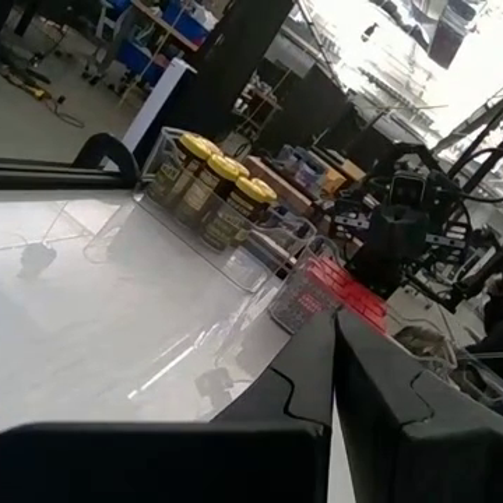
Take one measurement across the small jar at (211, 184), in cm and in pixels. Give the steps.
Actual size ≈ 11.2 cm
Edges: (181, 221), (231, 161)
Size in pixels = sqrt((231 - 181)^2 + (221 - 161)^2) = 78 px
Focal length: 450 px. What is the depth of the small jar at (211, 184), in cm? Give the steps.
Depth = focal length * actual size / size in pixels = 450 * 11.2 / 78 = 64.6 cm
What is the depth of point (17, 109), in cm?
298.1
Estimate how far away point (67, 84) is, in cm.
416.1
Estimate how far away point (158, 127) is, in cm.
289.4
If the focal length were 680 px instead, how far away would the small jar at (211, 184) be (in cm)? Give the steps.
Depth = focal length * actual size / size in pixels = 680 * 11.2 / 78 = 97.6 cm
